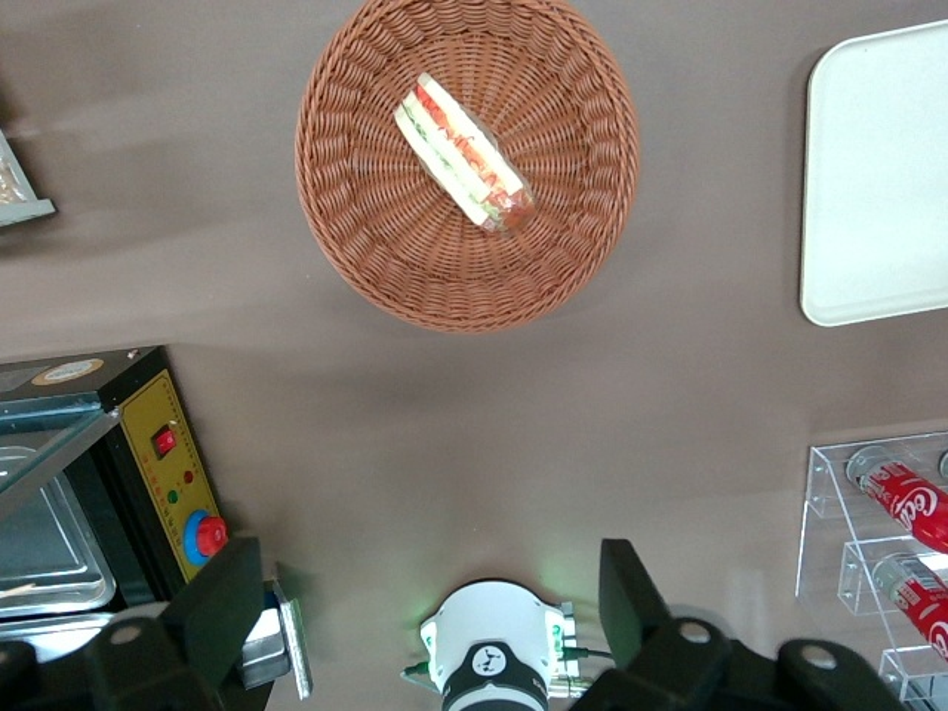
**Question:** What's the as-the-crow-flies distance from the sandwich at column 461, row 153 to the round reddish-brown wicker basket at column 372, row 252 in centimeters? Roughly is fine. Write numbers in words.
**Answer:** Fifteen centimetres

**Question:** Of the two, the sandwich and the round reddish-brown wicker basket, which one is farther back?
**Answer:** The round reddish-brown wicker basket

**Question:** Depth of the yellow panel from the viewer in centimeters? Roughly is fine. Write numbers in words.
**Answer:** Fifty-eight centimetres

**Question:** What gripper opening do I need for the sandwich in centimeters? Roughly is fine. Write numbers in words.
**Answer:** Five centimetres

